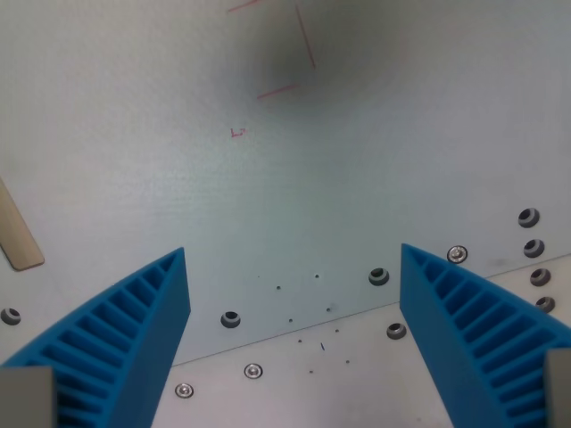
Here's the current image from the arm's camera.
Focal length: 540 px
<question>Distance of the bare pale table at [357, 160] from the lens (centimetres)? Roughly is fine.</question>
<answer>Roughly 43 cm from the viewpoint.</answer>
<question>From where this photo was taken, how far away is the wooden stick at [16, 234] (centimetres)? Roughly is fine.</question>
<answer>45 cm.</answer>
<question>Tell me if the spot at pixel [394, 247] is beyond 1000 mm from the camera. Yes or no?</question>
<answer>No</answer>
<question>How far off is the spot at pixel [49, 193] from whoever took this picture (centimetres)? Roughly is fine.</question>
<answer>44 cm or so.</answer>
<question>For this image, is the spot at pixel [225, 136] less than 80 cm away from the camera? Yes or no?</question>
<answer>Yes</answer>
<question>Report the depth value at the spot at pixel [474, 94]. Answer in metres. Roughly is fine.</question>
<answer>It's roughly 0.42 m from the lens.</answer>
